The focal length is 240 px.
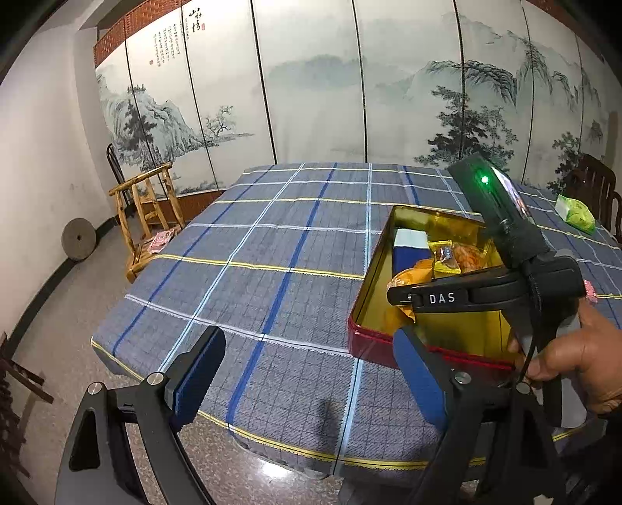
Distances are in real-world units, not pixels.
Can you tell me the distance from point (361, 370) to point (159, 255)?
411 mm

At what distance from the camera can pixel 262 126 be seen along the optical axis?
1133 mm

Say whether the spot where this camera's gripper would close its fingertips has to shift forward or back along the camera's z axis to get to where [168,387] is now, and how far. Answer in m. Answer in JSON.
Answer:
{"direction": "back", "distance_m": 0.065}

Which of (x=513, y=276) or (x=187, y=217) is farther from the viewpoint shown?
(x=187, y=217)

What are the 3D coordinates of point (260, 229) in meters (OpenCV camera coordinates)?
(-0.089, -0.063, 0.424)

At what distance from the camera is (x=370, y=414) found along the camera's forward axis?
0.174 meters

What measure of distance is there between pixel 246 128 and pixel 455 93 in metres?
1.125

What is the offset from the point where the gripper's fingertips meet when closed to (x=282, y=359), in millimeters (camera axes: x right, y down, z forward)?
(-28, 62, 96)

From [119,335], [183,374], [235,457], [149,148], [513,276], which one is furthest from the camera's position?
[149,148]

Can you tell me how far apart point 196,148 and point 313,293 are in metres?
1.504

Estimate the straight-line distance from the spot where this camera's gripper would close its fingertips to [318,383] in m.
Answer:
0.107

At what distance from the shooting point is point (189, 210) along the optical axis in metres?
1.679

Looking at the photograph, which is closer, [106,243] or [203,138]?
[203,138]

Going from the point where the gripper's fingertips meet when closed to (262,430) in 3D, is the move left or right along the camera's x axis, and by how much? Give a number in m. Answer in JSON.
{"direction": "left", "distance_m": 0.042}

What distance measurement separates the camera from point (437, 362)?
79 mm

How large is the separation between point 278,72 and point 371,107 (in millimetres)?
493

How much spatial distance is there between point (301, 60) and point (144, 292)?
1.177m

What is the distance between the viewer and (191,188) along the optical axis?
5.083 feet

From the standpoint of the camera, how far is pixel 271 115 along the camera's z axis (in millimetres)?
1075

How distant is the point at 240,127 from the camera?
1.167 m

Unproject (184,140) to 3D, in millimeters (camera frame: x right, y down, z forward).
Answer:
(-837, -829, 1285)

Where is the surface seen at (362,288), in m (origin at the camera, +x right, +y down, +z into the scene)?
(0.052, 0.024, 0.229)

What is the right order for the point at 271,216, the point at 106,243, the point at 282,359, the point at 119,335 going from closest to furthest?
the point at 282,359, the point at 119,335, the point at 271,216, the point at 106,243

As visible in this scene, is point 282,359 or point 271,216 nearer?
point 282,359

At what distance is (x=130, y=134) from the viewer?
4.075 ft

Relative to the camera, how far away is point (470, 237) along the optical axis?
316mm

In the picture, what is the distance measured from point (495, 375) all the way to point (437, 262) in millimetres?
172
